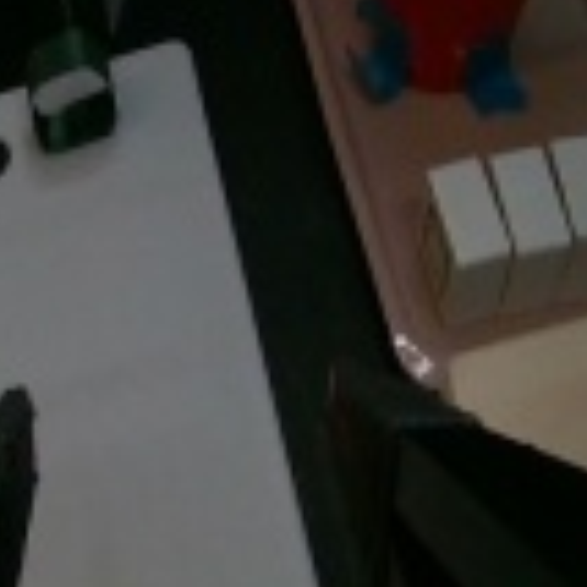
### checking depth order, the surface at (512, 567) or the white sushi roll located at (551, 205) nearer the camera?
The surface at (512, 567) is closer.

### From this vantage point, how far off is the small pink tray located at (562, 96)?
That's 0.429 meters.

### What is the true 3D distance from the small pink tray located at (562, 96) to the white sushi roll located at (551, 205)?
Just about 0.089 meters.

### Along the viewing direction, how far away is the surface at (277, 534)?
It's about 0.329 meters away.

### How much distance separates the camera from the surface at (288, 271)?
Somewhere near 0.386 meters.

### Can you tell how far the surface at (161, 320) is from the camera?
It's 0.373 meters away.

